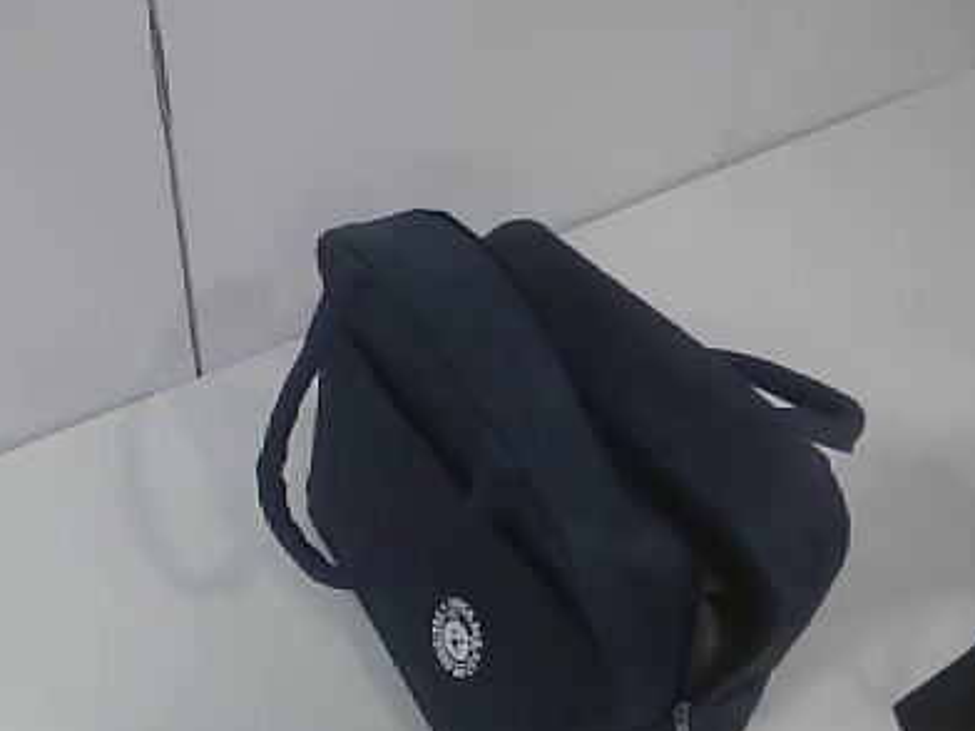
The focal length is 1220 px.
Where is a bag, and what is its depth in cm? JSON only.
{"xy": [573, 563], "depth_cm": 41.0}
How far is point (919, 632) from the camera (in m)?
0.595
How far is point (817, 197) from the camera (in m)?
0.796
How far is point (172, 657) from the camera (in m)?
0.578
